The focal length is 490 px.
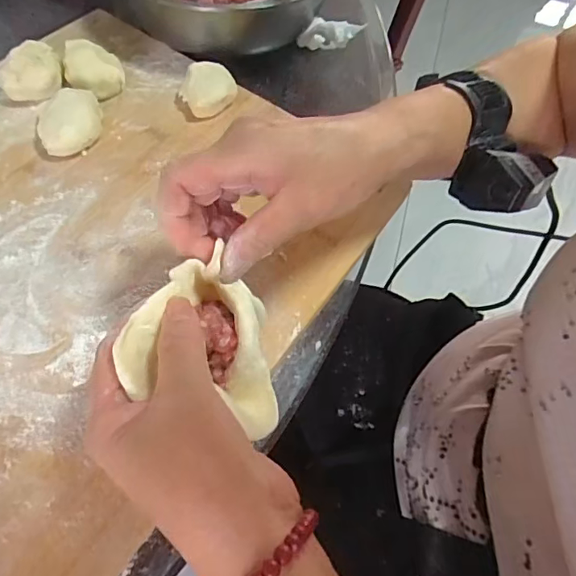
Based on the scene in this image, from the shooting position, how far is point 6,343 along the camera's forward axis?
282mm

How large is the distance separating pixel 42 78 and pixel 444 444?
0.403 metres

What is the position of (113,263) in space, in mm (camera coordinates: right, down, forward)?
(-116, -17, 317)

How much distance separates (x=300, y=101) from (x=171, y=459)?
353 mm

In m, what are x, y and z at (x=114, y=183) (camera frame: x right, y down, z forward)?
(-0.128, -0.078, 0.349)

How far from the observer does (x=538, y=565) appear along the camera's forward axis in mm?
270

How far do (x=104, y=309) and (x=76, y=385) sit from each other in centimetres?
4.8

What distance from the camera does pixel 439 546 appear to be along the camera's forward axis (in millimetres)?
343

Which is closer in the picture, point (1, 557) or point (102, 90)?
point (1, 557)

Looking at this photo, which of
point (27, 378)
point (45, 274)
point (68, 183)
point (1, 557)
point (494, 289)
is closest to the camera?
point (1, 557)

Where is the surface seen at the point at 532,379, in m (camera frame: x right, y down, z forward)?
(0.126, 0.045, 0.274)

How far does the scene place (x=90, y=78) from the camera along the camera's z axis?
37.3cm

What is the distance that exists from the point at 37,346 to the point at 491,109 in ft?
0.987

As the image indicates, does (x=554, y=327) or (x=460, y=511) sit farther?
(x=460, y=511)

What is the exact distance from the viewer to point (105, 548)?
9.72 inches

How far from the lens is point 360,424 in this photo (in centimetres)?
46.5

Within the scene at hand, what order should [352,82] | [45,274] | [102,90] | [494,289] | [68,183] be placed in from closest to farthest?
[45,274], [68,183], [102,90], [352,82], [494,289]

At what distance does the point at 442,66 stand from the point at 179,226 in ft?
7.376

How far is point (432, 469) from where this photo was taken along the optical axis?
1.178ft

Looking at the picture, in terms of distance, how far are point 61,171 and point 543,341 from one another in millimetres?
329

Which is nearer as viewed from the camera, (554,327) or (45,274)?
(554,327)

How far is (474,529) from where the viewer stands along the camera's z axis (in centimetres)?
32.7

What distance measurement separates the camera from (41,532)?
0.242m
